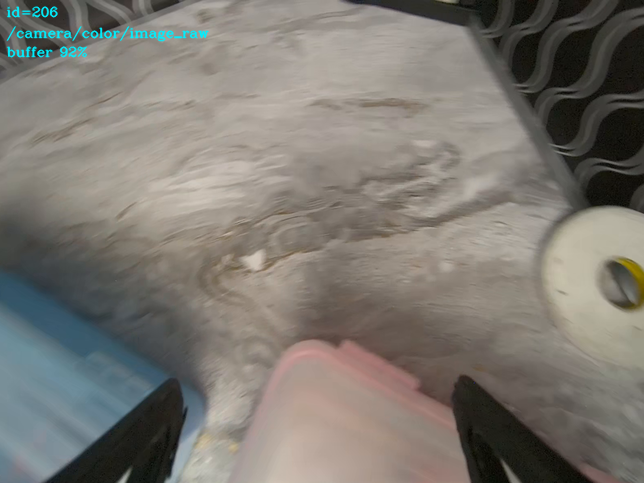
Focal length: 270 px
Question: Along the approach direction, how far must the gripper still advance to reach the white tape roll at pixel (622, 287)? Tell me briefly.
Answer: Looks like 5.3 inches.

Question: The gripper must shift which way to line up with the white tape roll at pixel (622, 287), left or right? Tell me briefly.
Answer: Hmm, right.

